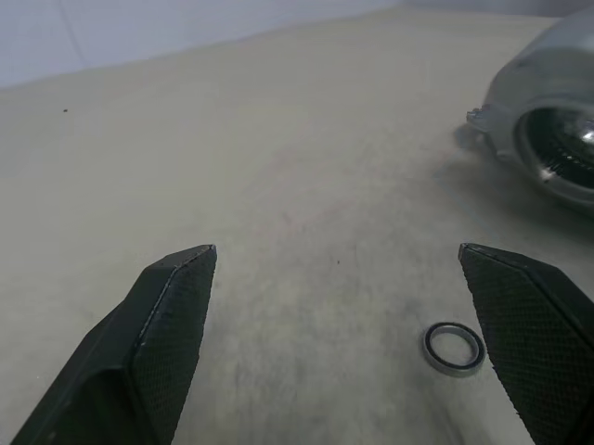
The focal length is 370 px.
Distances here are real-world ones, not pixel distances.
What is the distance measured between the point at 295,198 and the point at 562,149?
13.1 cm

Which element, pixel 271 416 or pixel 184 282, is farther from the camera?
pixel 271 416

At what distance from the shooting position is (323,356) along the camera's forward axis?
0.435 ft

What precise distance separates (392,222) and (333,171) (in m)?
0.061

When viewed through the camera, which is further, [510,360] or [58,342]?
[58,342]

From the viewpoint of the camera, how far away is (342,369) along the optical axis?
0.128m

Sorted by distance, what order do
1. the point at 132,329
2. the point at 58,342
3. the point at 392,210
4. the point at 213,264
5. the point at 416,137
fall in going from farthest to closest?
the point at 416,137
the point at 392,210
the point at 58,342
the point at 213,264
the point at 132,329

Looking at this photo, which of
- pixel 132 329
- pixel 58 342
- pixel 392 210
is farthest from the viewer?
pixel 392 210

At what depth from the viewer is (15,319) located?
153 millimetres

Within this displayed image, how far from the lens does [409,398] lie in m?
0.118

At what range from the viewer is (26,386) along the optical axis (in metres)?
0.129

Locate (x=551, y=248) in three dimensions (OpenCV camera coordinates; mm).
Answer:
(111, 10, 159)

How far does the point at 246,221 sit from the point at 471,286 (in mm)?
127

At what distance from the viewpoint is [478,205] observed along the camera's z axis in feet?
0.622

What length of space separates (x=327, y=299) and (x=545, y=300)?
0.094 m

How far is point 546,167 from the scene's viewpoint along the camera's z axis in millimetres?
165

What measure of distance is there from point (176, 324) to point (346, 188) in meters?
0.160

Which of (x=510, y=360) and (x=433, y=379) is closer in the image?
(x=510, y=360)

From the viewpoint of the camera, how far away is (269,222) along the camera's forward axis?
0.196 m

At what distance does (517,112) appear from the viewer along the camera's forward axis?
0.505 feet

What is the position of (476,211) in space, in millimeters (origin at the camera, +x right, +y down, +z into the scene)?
(92, -7, 186)

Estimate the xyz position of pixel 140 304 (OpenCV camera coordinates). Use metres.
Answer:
(-0.029, 0.014, 0.067)
